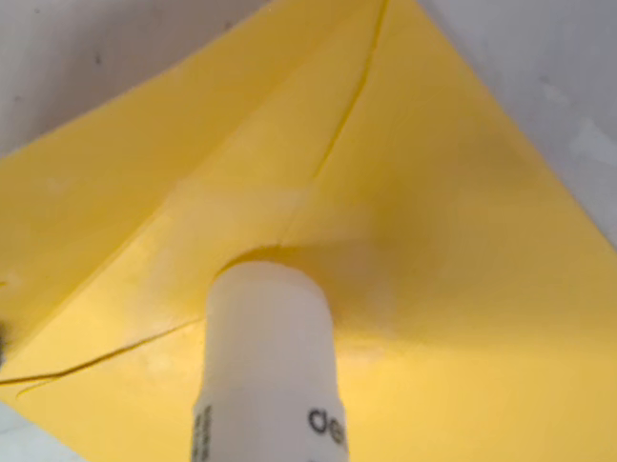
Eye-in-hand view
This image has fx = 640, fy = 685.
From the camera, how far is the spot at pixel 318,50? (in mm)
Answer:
about 98 mm
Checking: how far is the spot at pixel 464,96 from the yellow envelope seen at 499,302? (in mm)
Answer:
about 38 mm
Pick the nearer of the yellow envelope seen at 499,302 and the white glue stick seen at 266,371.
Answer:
the white glue stick
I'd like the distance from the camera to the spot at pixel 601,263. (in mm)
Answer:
about 118 mm
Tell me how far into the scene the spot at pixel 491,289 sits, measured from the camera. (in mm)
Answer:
about 120 mm
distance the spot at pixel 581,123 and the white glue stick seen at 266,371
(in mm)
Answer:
about 62 mm
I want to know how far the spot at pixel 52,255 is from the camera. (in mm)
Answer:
about 109 mm
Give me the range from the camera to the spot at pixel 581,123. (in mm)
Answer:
about 106 mm
